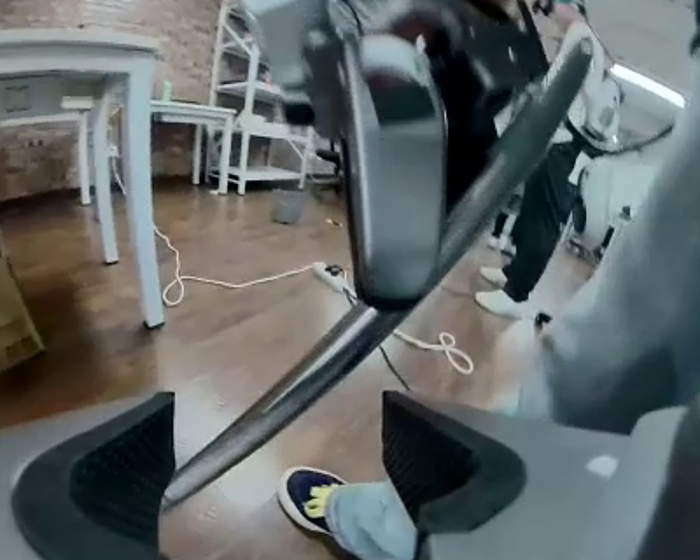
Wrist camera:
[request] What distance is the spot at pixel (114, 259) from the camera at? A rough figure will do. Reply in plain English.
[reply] Somewhere near 80 cm.
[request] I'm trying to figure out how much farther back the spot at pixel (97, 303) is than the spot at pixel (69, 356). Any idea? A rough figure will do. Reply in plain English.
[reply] Something like 18 cm.
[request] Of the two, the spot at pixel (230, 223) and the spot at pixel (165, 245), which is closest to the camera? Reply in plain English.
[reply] The nearer one is the spot at pixel (165, 245).
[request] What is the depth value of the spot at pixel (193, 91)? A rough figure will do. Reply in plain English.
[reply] I'd say 191 cm.
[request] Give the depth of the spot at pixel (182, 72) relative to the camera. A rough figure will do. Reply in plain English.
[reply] Close to 173 cm.
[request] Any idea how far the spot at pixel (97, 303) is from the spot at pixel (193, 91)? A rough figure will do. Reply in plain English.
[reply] Looks like 242 cm.
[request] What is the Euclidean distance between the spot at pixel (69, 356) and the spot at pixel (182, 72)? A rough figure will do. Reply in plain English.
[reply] That's roughly 264 cm.
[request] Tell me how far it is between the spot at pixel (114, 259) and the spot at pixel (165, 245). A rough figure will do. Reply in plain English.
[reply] About 27 cm, straight-line.
